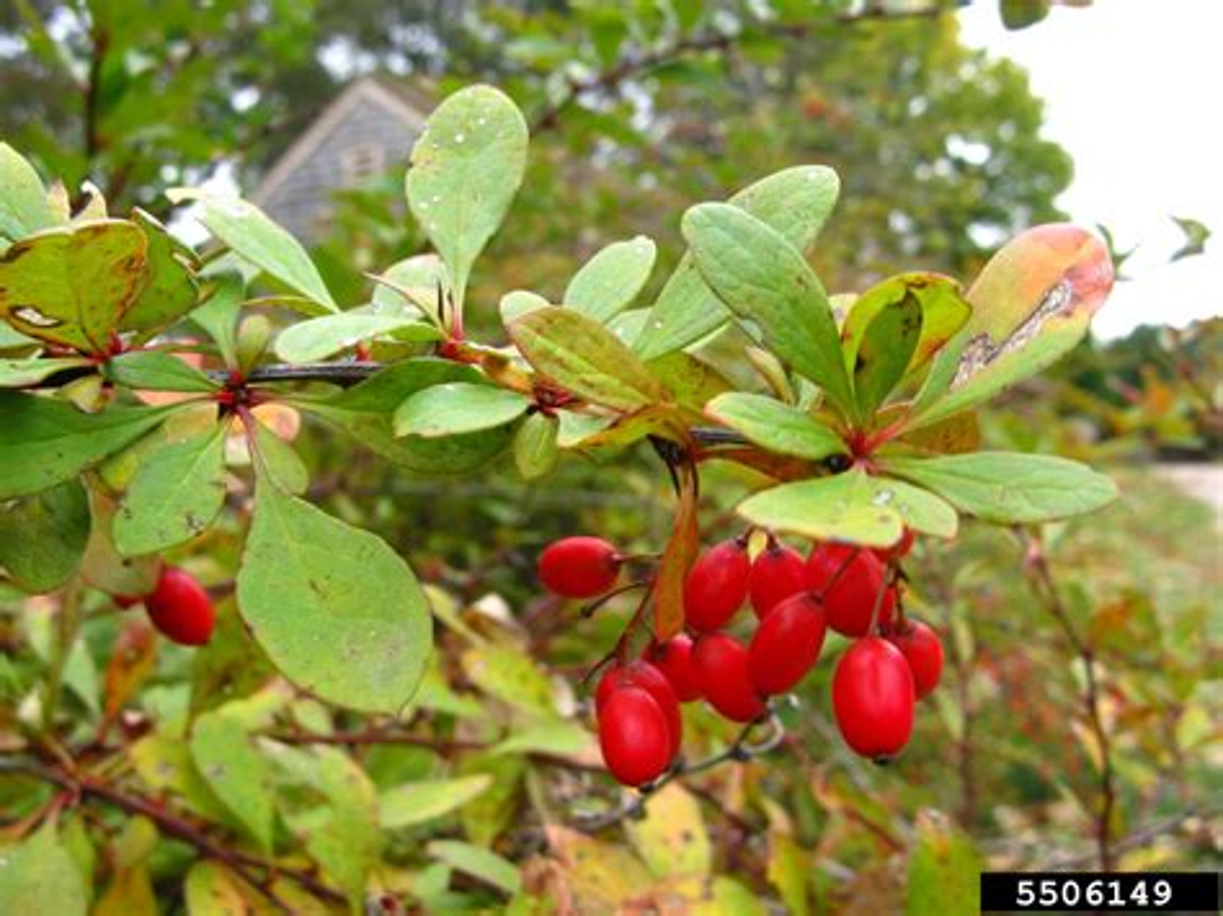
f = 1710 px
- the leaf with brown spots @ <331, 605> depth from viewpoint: 18.6 cm
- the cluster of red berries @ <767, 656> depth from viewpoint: 19.0 cm
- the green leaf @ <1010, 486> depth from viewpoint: 17.3 cm
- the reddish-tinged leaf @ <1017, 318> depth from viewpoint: 18.6 cm
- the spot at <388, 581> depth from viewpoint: 18.9 cm
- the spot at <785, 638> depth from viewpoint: 18.9 cm
